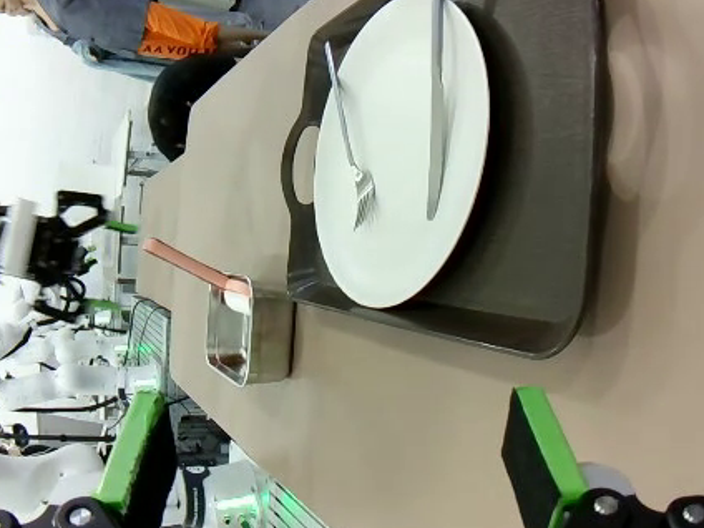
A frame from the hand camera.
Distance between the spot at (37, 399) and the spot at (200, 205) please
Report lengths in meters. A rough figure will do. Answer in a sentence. The vector from the spot at (37, 399) to the spot at (200, 205) has a length of 1.31 meters.
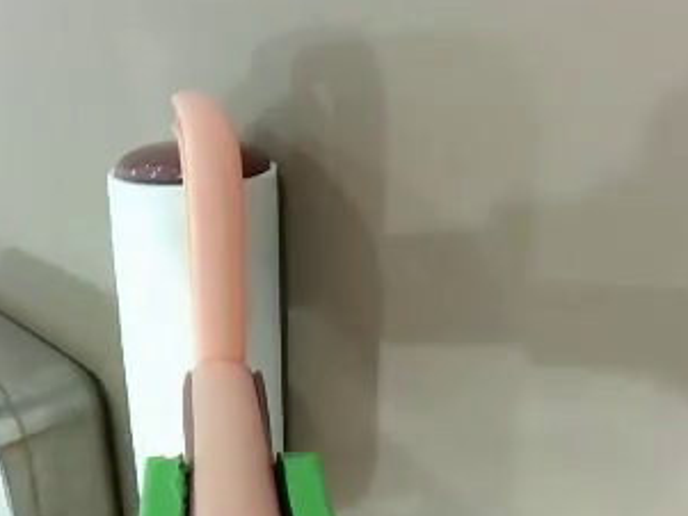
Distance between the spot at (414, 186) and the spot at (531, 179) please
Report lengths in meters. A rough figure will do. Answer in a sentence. The vector from the spot at (414, 186) to the spot at (531, 179) has a length of 0.03 meters.
